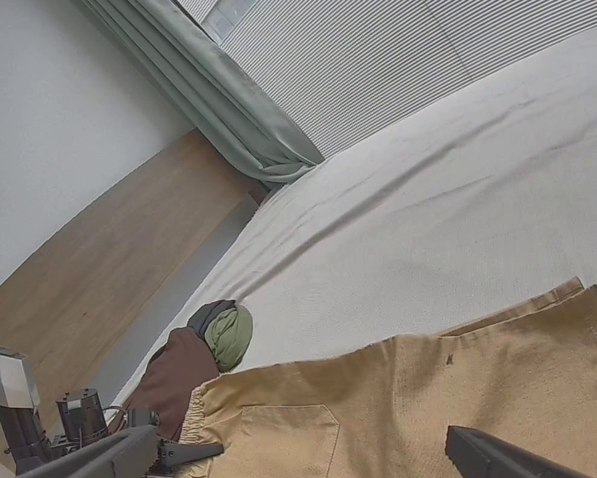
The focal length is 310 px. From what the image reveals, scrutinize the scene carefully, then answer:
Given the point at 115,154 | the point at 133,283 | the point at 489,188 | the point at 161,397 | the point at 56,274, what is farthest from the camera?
the point at 115,154

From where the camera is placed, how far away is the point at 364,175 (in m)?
0.830

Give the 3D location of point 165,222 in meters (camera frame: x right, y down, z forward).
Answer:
(-0.507, -0.070, 1.151)

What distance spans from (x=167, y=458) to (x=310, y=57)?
4.341 feet

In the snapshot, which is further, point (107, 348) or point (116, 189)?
point (116, 189)

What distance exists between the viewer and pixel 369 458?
211mm

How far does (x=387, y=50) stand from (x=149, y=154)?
1.015 m

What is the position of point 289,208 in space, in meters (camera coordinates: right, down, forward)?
(-0.030, -0.102, 1.070)

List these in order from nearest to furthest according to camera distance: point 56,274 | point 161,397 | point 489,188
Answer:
point 489,188
point 161,397
point 56,274

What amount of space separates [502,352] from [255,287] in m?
0.570

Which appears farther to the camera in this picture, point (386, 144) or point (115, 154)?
point (115, 154)

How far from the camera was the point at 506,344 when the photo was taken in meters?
0.210

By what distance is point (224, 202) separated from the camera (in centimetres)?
136.0

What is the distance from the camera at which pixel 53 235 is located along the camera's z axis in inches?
34.20

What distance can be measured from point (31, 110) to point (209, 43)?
755mm

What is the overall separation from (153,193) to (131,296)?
0.413m

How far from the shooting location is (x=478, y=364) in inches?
8.31

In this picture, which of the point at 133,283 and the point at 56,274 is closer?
the point at 56,274

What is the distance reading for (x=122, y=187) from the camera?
1.082m

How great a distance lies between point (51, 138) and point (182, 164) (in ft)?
1.752

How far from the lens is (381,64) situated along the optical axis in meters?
1.089

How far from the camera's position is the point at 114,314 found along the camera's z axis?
0.912m

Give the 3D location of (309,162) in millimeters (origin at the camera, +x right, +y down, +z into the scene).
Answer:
(50, -342, 1392)
